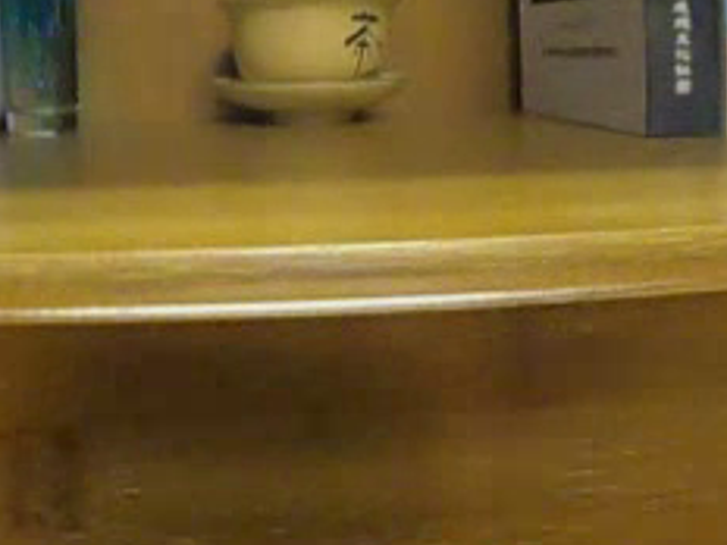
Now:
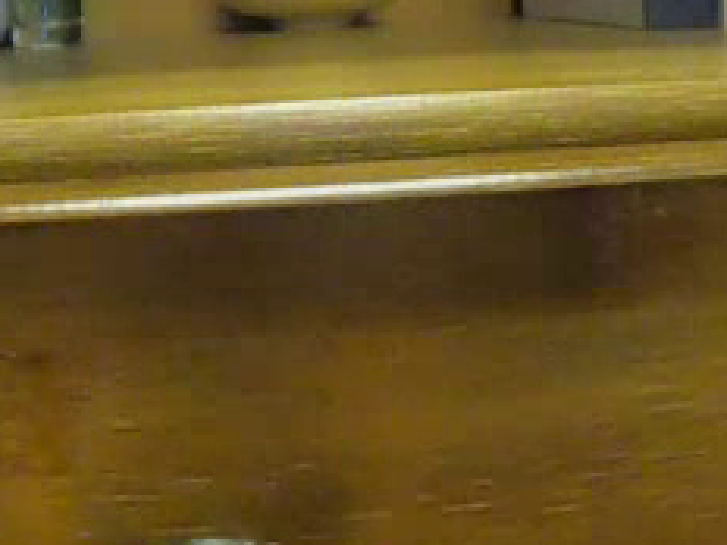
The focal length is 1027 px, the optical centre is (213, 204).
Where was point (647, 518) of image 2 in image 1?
out of view
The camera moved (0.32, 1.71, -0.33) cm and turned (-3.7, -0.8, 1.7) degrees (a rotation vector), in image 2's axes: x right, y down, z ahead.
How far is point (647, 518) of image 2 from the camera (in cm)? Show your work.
Match in image 1: out of view, so can't triangulate
Estimated depth ~ 15.6 cm
